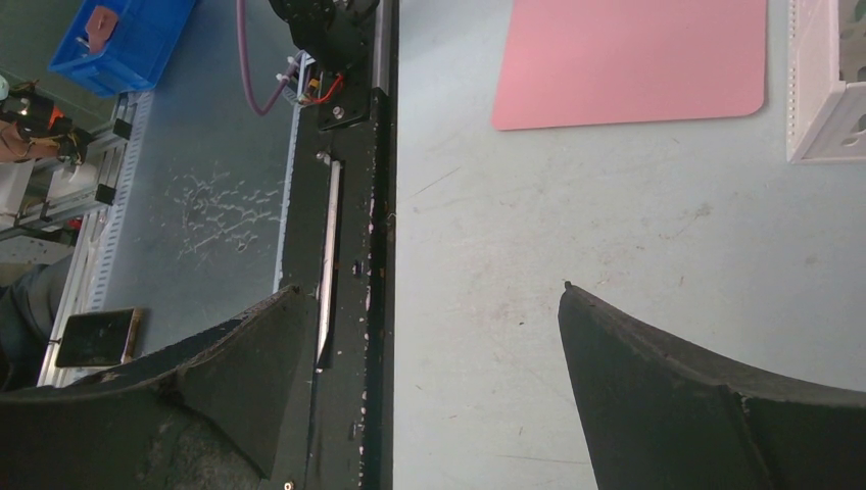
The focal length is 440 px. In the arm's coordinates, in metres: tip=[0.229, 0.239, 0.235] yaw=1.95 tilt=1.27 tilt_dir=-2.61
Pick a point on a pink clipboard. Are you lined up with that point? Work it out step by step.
Pink clipboard: pixel (612, 61)
Where the gripper would land, going straight down: (557, 356)
Offset right in the picture ≈ 0.073 m
Offset up in the picture ≈ 0.254 m
Picture right, in the arm's axes = (cos(yaw), sin(yaw)) = (cos(1.95), sin(1.95)) = (-0.370, 0.929)
Picture up, in the arm's axes = (-sin(yaw), cos(yaw)) = (-0.929, -0.370)
Move = offset right · picture right + offset up · picture up = 0.073 · (-0.370, 0.929) + 0.254 · (-0.929, -0.370) = (-0.263, -0.026) m
Goal = tip + move = (0.229, 0.239) + (-0.263, -0.026) = (-0.034, 0.213) m
Distance to move = √((-0.263)² + (-0.026)²) = 0.264 m
Lined up (within 0.02 m)? 0.264 ≥ 0.02, so no
